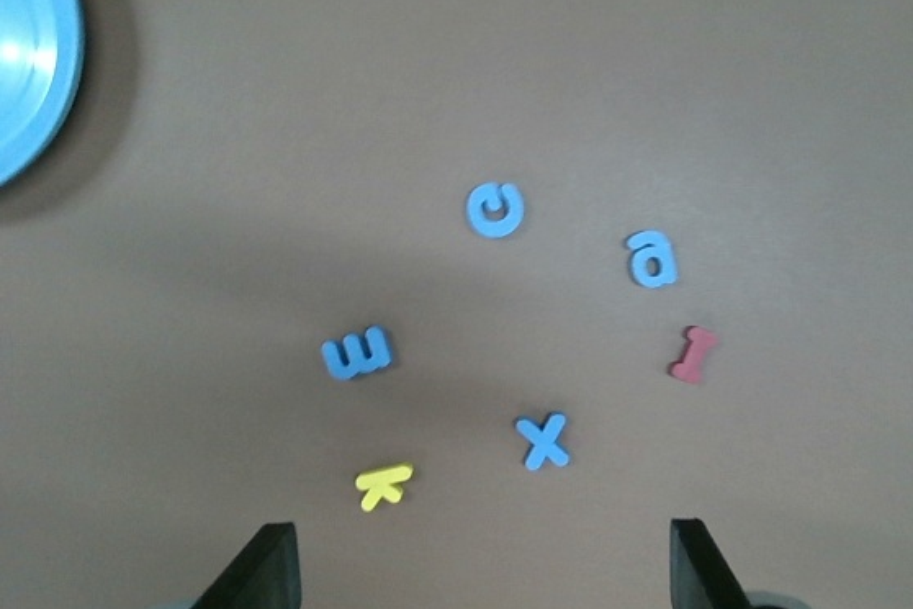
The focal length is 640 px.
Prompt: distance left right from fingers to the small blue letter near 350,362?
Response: 0.089 meters to the left

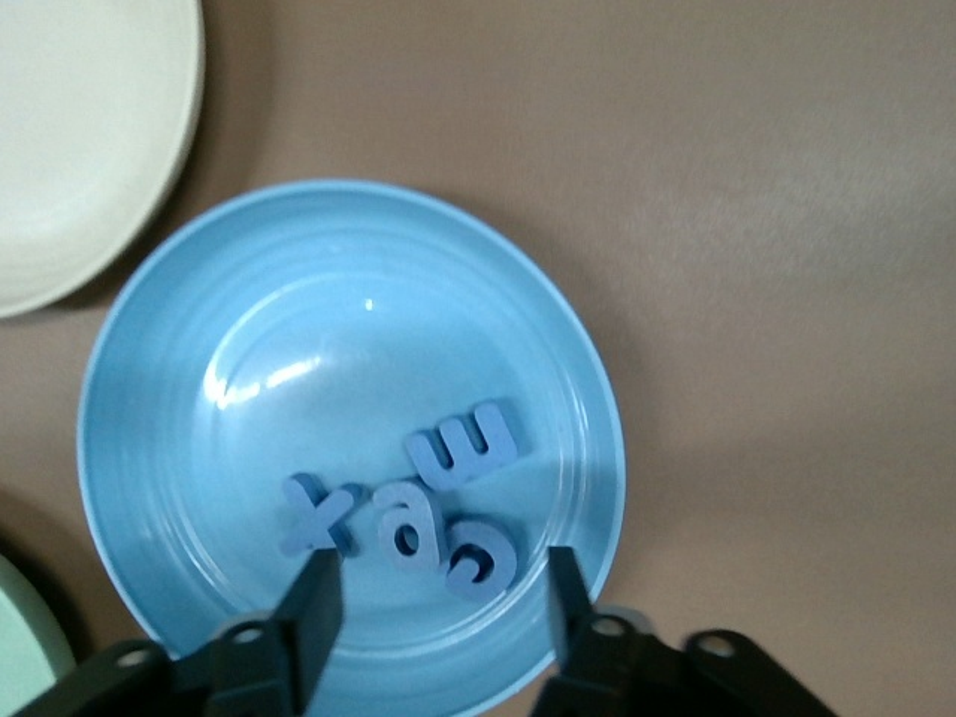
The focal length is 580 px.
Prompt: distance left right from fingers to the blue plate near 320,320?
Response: 0.050 meters to the left

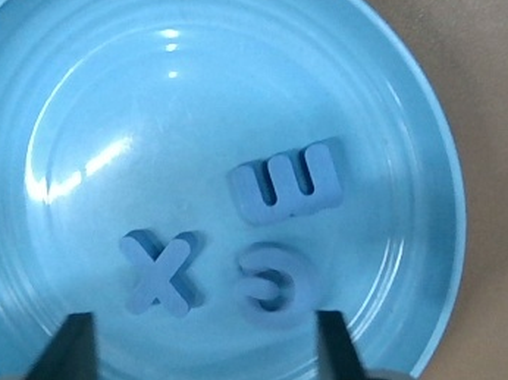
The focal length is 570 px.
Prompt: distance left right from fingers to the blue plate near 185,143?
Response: 0.010 meters to the left

